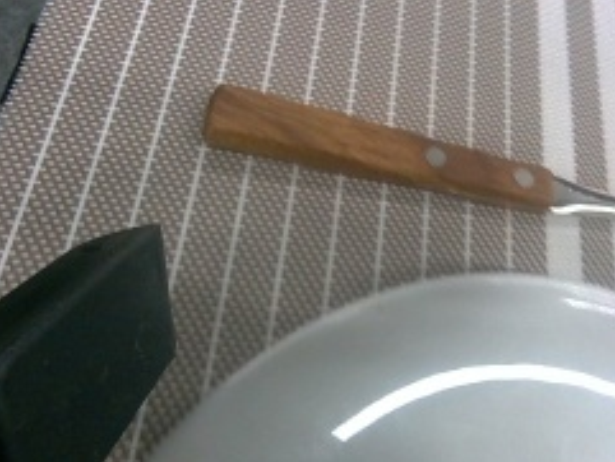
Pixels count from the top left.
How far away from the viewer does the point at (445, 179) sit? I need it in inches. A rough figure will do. 6
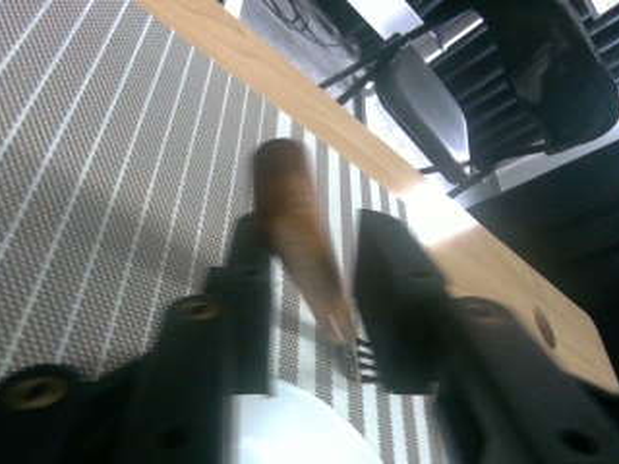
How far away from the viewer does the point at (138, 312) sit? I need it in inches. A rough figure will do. 6
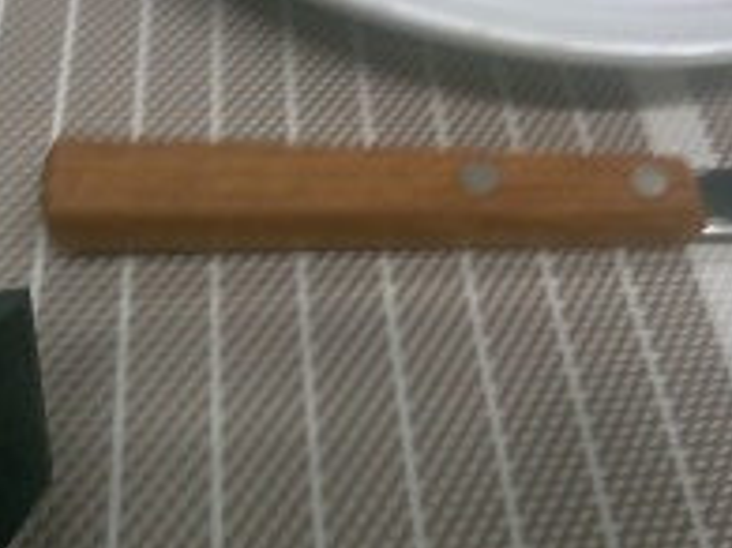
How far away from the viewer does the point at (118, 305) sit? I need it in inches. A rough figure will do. 5
